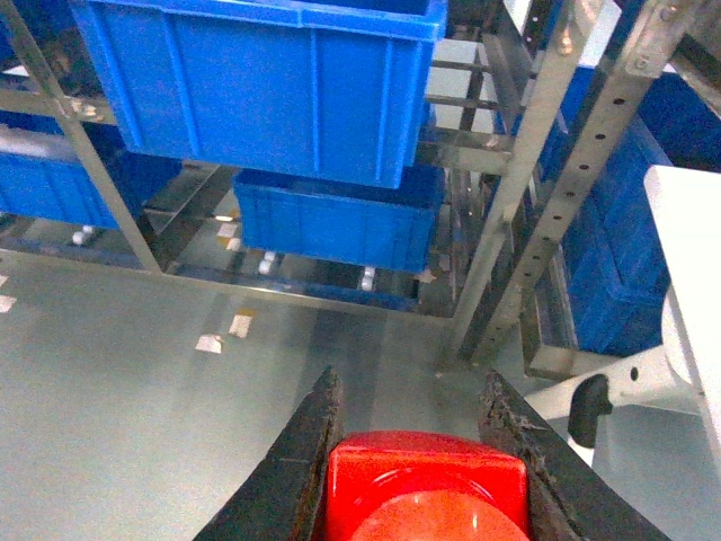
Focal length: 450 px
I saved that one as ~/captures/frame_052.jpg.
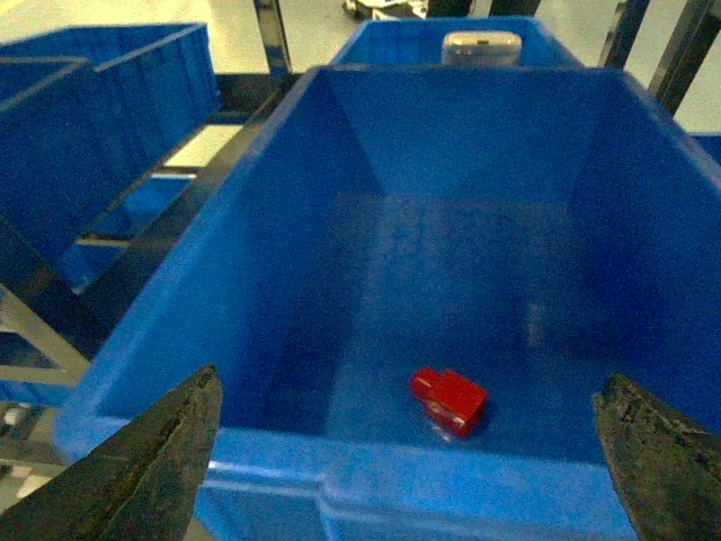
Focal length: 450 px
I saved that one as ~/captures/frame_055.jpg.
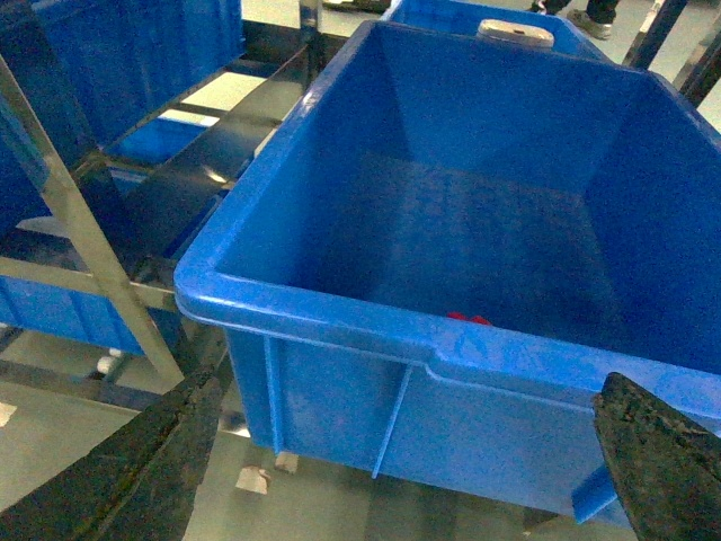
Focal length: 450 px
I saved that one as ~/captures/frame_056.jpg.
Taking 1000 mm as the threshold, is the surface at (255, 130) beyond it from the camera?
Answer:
No.
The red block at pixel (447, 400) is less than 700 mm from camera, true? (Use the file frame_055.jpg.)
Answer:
Yes.
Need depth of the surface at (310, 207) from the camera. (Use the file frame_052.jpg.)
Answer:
906 mm.
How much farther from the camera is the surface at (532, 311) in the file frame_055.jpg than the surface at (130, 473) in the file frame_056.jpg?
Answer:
397 mm.
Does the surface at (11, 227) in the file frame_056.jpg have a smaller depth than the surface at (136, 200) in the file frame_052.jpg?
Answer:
Yes.
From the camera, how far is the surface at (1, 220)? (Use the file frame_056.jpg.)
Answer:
433 mm.
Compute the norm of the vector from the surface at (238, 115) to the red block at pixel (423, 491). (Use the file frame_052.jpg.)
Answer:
453 mm.
